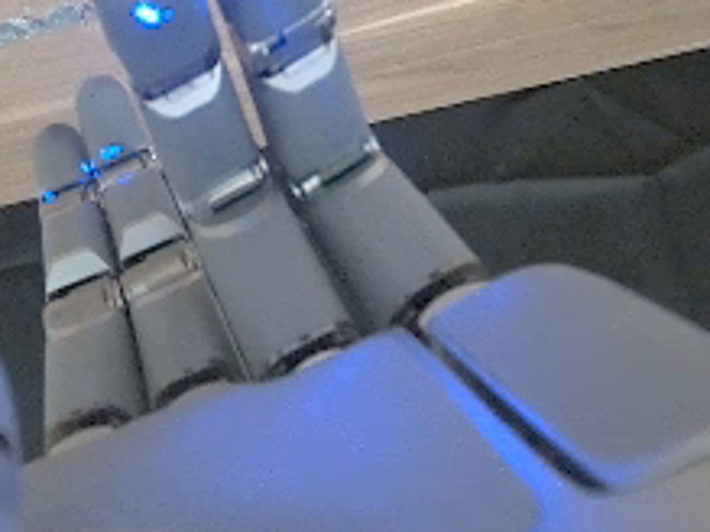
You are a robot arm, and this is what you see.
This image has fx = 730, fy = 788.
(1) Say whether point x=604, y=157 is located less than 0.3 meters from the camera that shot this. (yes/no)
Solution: no
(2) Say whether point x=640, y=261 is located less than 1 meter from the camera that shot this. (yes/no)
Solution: yes
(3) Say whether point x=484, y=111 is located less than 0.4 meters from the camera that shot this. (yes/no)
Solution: no
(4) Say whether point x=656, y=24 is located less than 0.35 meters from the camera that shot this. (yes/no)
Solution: no
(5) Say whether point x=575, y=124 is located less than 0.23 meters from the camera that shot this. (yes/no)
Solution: no
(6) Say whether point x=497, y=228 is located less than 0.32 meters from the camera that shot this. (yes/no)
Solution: no
